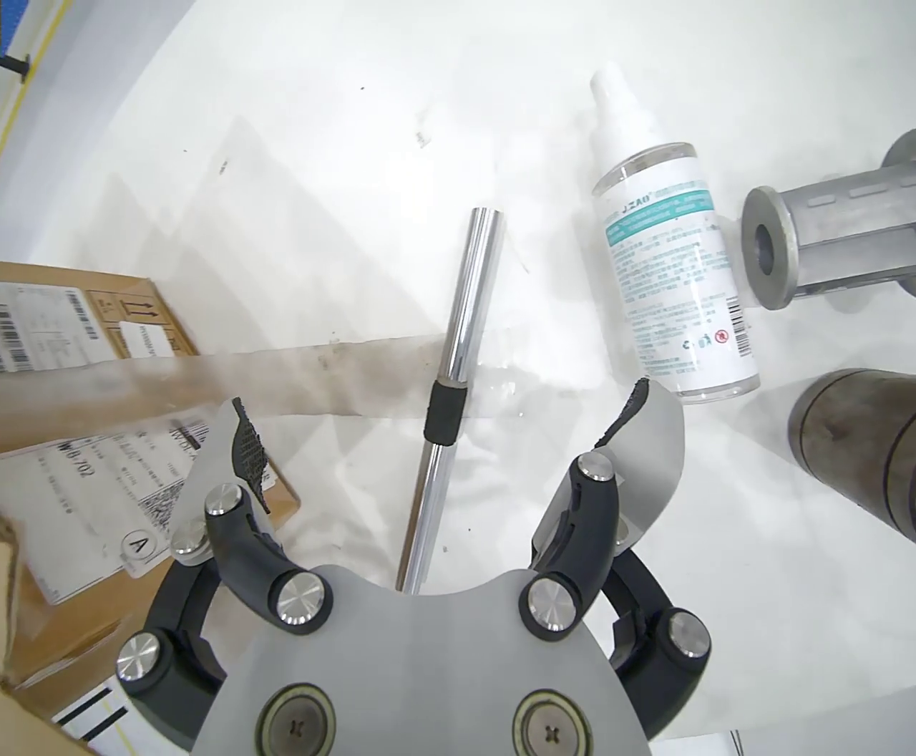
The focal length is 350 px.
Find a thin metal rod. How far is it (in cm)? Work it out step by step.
Location: (469, 301)
Endpoints: (430, 395), (465, 403)
Span in the image = √((465 − 430)² + (403 − 395)²) = 36 px
Actual span ≈ 1.9 cm
Depth = focal length × actual span ÷ span in the image = 350 × 1.9 ÷ 36 = 18.5 cm
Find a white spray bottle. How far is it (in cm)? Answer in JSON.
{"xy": [673, 286], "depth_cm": 12.1}
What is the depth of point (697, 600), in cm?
15.8
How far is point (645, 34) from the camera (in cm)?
14.7
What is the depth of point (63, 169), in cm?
33.9
